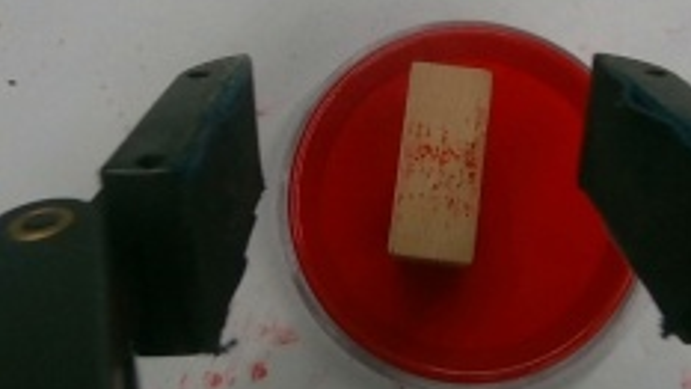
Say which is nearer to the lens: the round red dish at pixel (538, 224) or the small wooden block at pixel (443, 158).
the small wooden block
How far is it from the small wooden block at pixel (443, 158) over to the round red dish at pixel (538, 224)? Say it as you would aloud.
three centimetres
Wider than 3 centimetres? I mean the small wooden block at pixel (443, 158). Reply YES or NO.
NO
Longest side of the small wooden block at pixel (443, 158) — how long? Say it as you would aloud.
three centimetres
